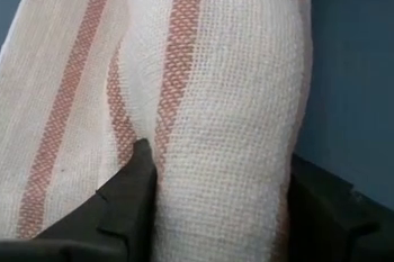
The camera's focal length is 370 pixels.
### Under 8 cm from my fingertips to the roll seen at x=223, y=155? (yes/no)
Yes

